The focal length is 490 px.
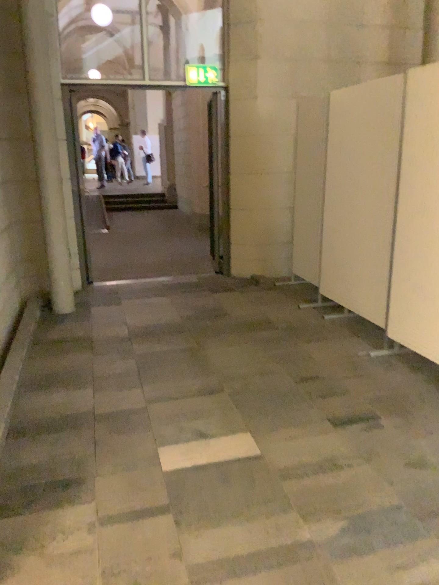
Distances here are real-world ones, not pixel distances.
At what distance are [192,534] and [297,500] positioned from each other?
478mm

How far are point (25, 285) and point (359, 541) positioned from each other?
3.86 meters

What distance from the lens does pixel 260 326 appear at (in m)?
4.19

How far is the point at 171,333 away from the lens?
160 inches

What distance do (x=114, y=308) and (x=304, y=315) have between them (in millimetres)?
1821

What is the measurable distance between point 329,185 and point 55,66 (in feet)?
8.59

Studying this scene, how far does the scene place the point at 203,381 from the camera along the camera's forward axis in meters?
3.21

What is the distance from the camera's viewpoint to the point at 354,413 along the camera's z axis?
2.78 metres

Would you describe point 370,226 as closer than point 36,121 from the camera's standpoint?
Yes

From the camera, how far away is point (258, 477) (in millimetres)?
2248

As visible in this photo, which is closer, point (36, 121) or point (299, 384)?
point (299, 384)

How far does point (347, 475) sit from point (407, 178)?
1944mm

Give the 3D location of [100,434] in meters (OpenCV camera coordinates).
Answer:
(-0.63, 0.80, 2.62)

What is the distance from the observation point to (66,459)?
7.92ft

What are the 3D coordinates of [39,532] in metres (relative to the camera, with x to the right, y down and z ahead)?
(-0.72, 0.98, 1.95)

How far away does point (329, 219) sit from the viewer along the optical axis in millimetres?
4410

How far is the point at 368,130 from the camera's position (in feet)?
12.1

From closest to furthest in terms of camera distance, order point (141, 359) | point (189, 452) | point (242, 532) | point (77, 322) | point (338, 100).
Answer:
point (242, 532)
point (189, 452)
point (141, 359)
point (338, 100)
point (77, 322)

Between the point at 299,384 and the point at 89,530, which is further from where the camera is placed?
the point at 299,384

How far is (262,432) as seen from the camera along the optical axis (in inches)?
103

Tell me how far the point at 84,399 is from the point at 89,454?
60 cm

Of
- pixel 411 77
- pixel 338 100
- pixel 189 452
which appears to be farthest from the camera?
pixel 338 100

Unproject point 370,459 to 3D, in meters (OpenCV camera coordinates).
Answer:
(0.73, 0.84, 2.36)
